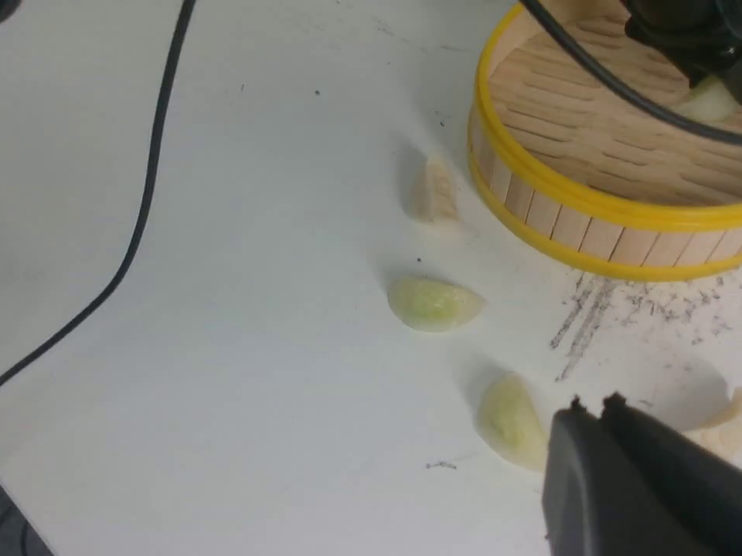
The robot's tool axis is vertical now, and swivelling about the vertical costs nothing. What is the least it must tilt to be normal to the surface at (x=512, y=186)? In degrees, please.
Approx. 90 degrees.
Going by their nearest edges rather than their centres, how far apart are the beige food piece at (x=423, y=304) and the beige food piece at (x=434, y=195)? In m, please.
Approx. 0.061 m.
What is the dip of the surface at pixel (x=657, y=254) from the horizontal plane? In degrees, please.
Approx. 90 degrees.
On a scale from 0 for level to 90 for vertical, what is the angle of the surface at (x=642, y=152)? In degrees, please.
Approx. 2 degrees.
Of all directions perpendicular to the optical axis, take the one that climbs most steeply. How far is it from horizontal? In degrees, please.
Approx. 33 degrees.
